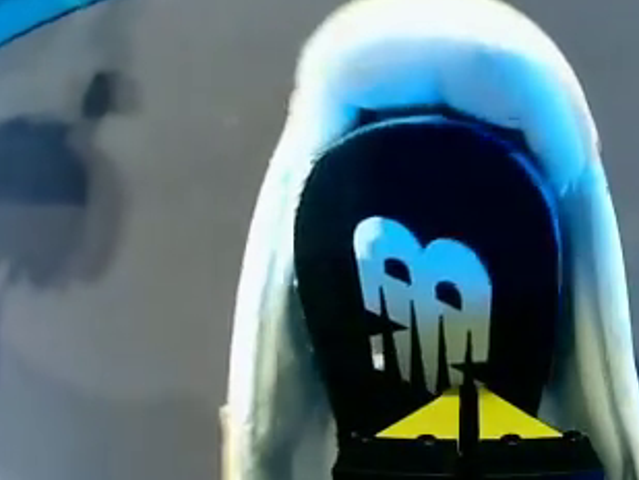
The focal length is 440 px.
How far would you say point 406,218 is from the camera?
82 millimetres

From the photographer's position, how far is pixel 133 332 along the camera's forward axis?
0.209 meters

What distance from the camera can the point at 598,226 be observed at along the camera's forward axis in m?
0.069

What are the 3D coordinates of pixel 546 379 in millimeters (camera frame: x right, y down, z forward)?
(53, 35, 91)

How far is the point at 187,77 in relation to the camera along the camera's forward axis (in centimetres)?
21.5

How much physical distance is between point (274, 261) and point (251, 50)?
0.148 meters

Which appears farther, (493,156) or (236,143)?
(236,143)

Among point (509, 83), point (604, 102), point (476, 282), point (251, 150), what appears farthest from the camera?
point (251, 150)

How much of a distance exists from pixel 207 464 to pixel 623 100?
0.841ft

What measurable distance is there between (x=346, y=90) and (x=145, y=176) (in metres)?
0.175

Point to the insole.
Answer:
[427,261]

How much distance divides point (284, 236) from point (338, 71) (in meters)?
0.039

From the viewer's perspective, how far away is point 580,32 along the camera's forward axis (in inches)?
6.12

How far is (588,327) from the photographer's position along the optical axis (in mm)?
75

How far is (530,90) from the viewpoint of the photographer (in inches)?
2.20

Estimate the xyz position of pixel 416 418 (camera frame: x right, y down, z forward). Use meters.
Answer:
(0.019, 0.040, 0.090)

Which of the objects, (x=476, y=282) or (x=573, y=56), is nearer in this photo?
(x=476, y=282)

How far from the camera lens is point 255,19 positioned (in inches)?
8.14
